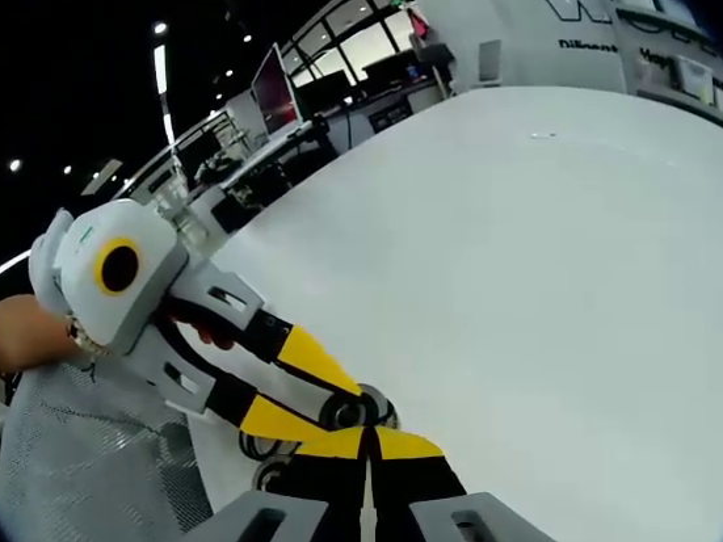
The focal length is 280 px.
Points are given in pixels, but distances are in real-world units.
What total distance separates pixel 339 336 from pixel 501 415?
12.8 centimetres

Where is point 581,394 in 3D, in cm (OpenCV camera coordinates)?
(11.2, 6.0, 9.7)

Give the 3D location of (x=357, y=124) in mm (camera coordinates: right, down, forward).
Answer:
(-36, -1104, 1877)

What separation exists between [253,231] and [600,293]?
1.714ft

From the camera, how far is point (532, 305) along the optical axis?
0.495ft

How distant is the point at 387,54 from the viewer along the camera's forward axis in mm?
2612

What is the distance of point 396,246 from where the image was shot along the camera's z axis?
0.26m

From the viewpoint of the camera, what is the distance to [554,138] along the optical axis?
31.1cm

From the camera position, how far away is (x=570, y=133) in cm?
30.8

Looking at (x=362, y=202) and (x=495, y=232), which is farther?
(x=362, y=202)

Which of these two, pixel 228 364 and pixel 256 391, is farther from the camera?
pixel 228 364

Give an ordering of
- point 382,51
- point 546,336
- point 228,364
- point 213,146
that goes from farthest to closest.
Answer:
point 213,146, point 382,51, point 228,364, point 546,336

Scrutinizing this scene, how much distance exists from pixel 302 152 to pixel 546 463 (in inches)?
109.75

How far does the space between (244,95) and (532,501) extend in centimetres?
584.8

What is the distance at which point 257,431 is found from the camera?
4.27 inches

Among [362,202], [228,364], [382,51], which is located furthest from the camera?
[382,51]

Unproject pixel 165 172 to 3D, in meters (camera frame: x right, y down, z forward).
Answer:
(-3.633, -1.899, 4.007)

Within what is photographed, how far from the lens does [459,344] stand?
155mm

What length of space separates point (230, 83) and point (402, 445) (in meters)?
5.54

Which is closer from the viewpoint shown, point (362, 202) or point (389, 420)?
point (389, 420)

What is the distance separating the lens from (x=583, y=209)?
7.38 inches

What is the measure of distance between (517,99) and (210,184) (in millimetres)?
3689

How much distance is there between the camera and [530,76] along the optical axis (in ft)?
3.98
